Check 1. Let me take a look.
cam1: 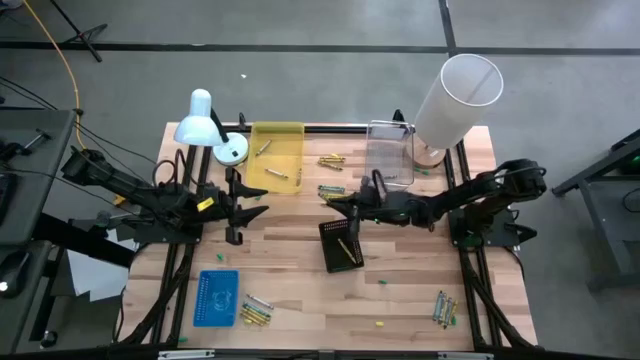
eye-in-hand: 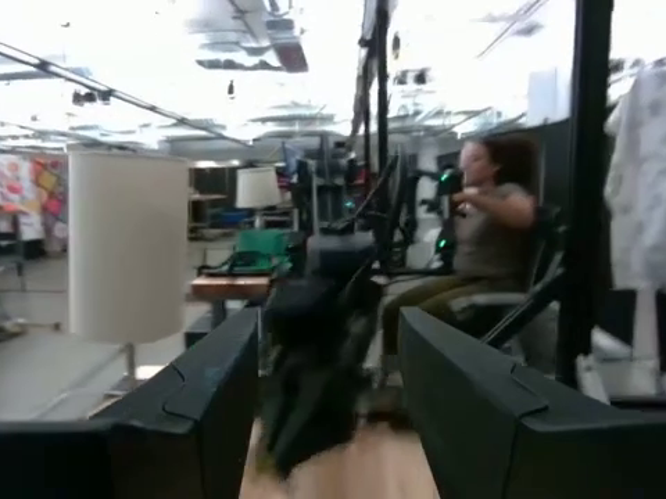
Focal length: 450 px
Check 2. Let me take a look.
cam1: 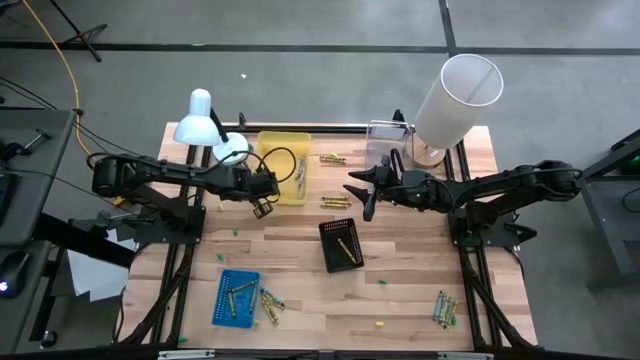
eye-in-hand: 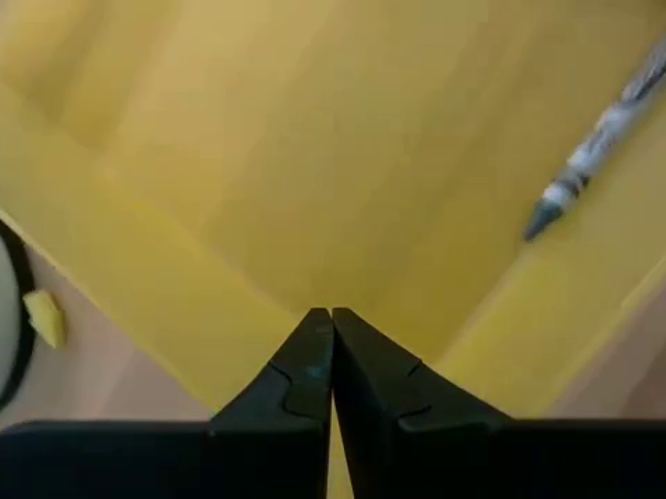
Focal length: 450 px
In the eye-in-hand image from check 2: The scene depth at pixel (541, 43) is 0.14 m.
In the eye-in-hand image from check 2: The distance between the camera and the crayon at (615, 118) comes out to 0.14 m.
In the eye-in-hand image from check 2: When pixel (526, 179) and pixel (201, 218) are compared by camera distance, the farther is pixel (201, 218).
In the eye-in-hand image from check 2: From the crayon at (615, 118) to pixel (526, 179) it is 0.03 m.
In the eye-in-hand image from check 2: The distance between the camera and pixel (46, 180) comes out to 0.16 m.
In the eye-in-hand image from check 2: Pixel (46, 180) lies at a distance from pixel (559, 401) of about 0.19 m.
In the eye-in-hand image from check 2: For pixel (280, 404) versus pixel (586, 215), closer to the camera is pixel (280, 404).
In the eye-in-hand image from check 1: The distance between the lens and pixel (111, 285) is 0.55 m.
